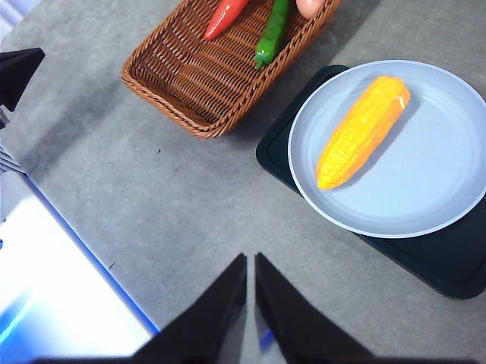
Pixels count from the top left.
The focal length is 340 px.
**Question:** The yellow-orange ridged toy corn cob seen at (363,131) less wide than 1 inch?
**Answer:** No

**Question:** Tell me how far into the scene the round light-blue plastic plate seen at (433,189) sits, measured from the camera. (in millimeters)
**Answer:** I'd estimate 336 millimeters.

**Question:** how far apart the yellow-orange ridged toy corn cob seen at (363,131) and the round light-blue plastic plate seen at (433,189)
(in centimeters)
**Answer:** That's roughly 8.9 centimeters.

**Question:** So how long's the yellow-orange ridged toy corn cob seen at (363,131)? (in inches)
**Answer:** 5.3 inches end to end.

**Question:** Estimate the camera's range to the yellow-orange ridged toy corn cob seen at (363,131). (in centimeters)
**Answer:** The yellow-orange ridged toy corn cob seen at (363,131) sits about 33.7 centimeters away.

